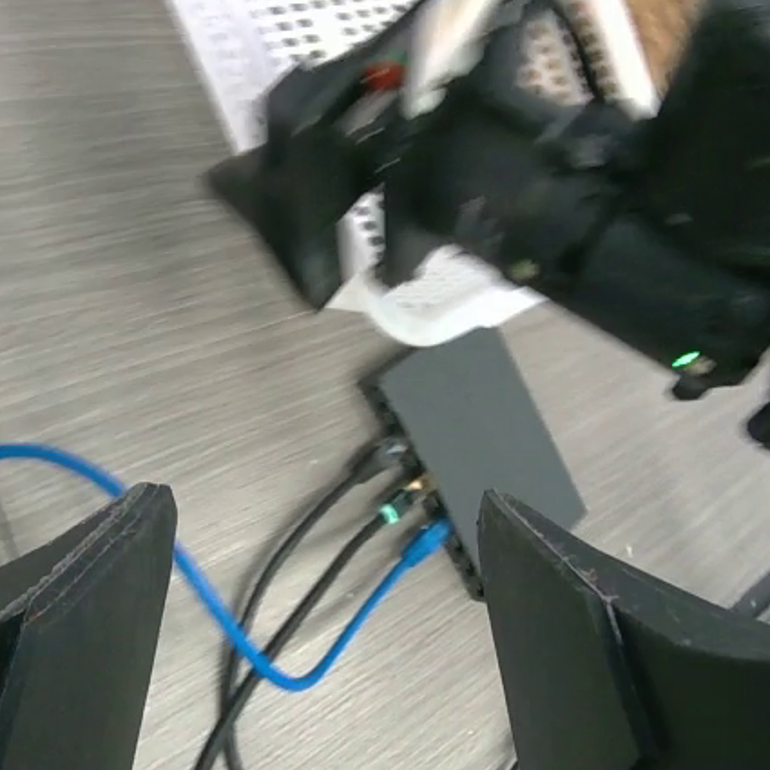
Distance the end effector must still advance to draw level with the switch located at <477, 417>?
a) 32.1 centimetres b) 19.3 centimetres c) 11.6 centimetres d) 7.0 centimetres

b

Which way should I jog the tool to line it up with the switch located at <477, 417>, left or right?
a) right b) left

a

